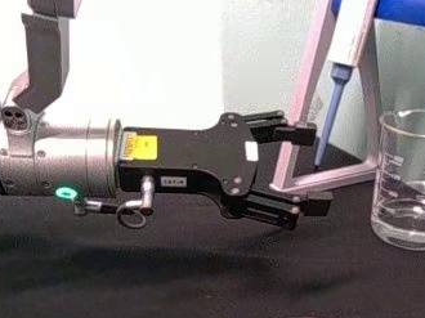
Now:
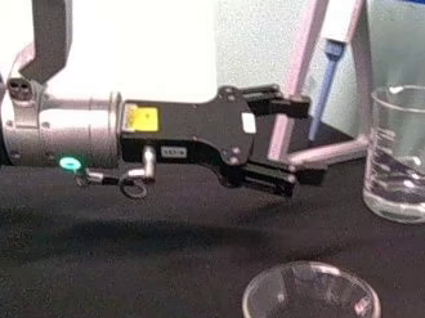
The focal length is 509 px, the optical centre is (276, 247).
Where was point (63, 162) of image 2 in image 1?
[59, 192]
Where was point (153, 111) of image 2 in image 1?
[153, 139]
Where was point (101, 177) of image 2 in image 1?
[99, 205]
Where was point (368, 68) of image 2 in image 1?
[376, 91]
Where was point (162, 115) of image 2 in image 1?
[162, 143]
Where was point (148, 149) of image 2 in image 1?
[147, 179]
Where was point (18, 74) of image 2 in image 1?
[13, 102]
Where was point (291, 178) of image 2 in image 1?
[295, 209]
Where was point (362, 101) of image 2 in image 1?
[370, 121]
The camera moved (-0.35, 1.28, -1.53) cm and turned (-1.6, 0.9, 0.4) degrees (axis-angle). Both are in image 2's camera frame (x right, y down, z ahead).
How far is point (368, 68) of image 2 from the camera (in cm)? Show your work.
In image 1: (376, 91)
Lens distortion: small
Corrected for the turn = (376, 91) rotated by (1.6, -0.9, -0.4) degrees = (367, 75)
Parallax in y = 75 - 68 = 7 px, too small to triangulate
Depth by eye ~ 60.7 cm
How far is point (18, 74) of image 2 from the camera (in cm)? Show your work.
In image 1: (13, 102)
Lens distortion: small
Corrected for the turn = (13, 102) rotated by (1.6, -0.9, -0.4) degrees = (-1, 87)
Parallax in x = -1 - 18 = -19 px
Pixels from centre = -1 - 276 = -277 px
Depth = (focal length * move right - pixels from centre * move ahead) / parallax = (509 * (-0.35) - (-277) * (-1.53)) / (-19) = (-178.15 - 423.81) / (-19) = -601.96 / (-19) = 31.7 cm
